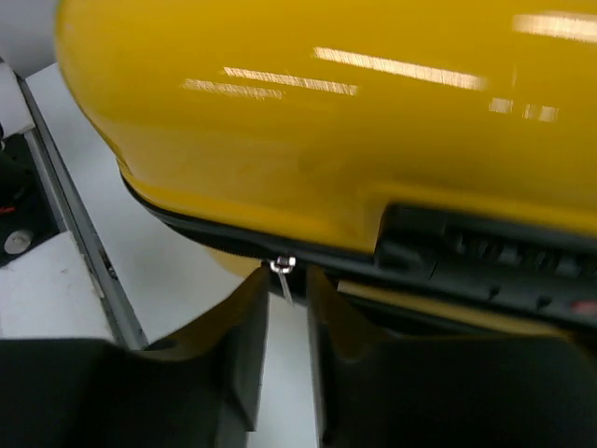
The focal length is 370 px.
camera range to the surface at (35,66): 57.9 centimetres.
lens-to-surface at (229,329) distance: 8.6 centimetres.
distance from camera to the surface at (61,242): 37.8 centimetres.
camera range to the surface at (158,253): 35.3 centimetres.
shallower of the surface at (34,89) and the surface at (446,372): The surface at (446,372).
